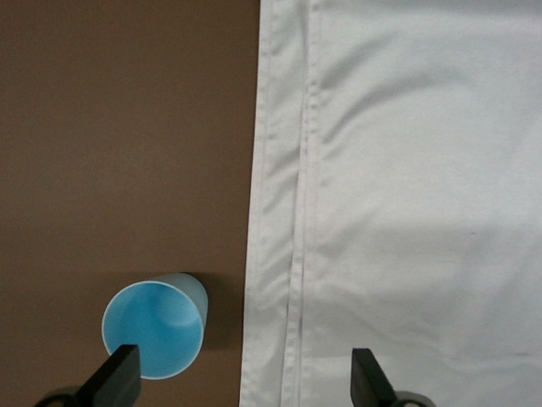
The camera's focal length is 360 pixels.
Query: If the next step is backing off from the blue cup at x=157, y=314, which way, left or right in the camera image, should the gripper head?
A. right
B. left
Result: A. right
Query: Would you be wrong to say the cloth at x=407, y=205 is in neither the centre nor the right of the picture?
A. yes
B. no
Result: A. yes
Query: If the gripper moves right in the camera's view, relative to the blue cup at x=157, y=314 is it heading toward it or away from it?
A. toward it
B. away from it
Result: B. away from it
